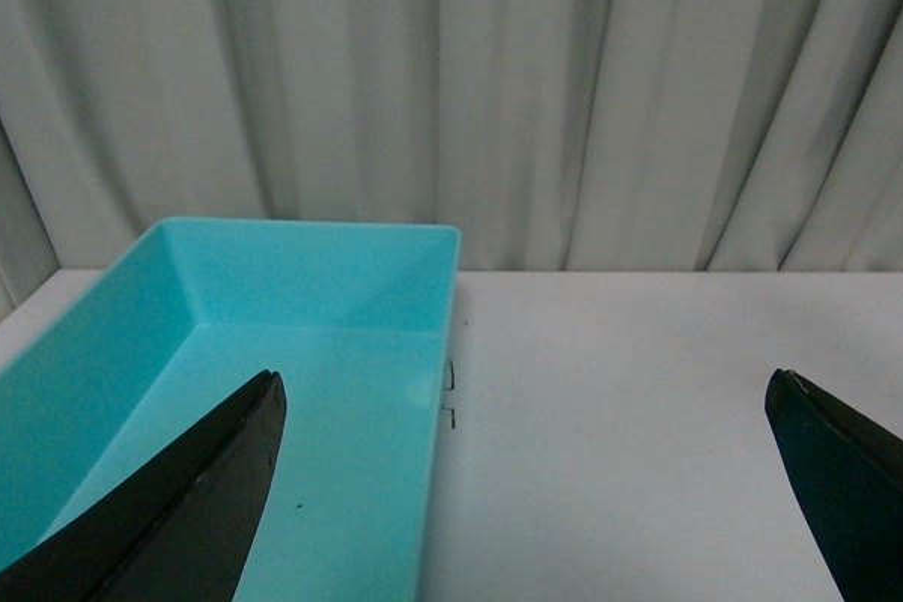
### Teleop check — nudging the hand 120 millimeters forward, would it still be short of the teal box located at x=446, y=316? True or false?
True

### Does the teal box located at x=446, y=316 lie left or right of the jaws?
From what I can see, left.

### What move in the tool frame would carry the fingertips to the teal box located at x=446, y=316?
Shift 19 millimeters left, 164 millimeters down and 239 millimeters forward.

